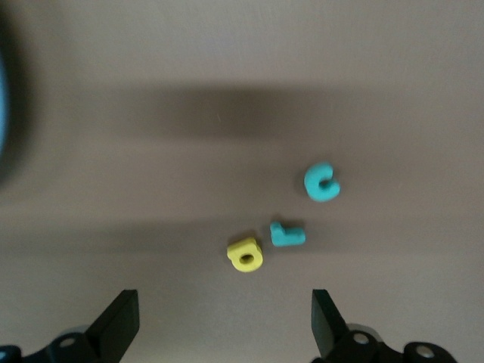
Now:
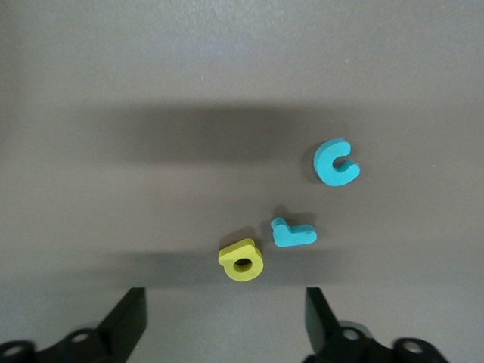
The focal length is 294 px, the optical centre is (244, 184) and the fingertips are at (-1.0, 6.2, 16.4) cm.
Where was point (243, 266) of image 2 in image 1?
[246, 260]
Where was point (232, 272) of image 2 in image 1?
[238, 264]
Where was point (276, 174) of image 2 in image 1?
[274, 188]
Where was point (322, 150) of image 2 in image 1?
[311, 171]
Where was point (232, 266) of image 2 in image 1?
[238, 259]
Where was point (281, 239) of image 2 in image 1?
[277, 239]
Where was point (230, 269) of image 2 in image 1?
[236, 262]
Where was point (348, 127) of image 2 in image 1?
[332, 154]
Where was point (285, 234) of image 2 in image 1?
[280, 236]
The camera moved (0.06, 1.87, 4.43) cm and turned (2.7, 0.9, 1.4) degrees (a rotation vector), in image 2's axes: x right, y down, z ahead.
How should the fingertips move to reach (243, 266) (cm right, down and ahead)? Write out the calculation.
In image 1: (246, 260)
Lens distortion: small
Corrected for the turn = (246, 260) rotated by (-2.7, -0.9, -1.4) degrees = (243, 275)
Shift in y = 275 − 266 = 9 px, too small to triangulate
Depth ≈ 18.7 cm
Right of the camera = (x − centre x) × depth ÷ focal length = (243 − 244) × 18.7 ÷ 294 = -0.1 cm
Down from the camera = (y − centre y) × depth ÷ focal length = (266 − 184) × 18.7 ÷ 294 = 5.2 cm
From the fingertips = (right, down, depth) − fingertips = (-0.1, 5.2, 18.7) − (-1.0, 6.2, 16.4) = (0.9, -1.0, 2.3) cm
Between the fingers? no
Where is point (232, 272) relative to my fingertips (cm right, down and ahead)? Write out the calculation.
In image 1: (238, 264)
Lens distortion: small
Corrected for the turn = (238, 264) rotated by (-2.7, -0.9, -1.4) degrees = (235, 279)
Shift in y = 279 − 272 = 7 px, too small to triangulate
Depth ≈ 18.3 cm
Right of the camera = (x − centre x) × depth ÷ focal length = (232 − 244) × 18.3 ÷ 294 = -0.7 cm
Down from the camera = (y − centre y) × depth ÷ focal length = (272 − 184) × 18.3 ÷ 294 = 5.5 cm
From the fingertips = (right, down, depth) − fingertips = (-0.7, 5.5, 18.3) − (-1.0, 6.2, 16.4) = (0.3, -0.7, 1.9) cm
Between the fingers? no
